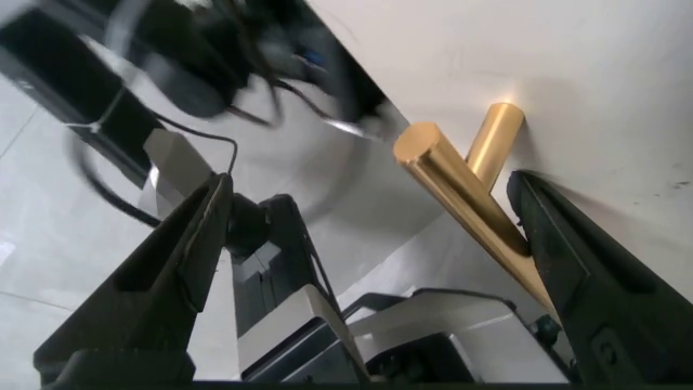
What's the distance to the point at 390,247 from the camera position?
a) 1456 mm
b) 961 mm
b
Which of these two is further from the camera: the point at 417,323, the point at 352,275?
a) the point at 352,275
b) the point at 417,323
a
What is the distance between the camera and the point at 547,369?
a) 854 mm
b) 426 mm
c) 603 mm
c
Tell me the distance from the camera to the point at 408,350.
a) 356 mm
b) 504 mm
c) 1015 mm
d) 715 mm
d
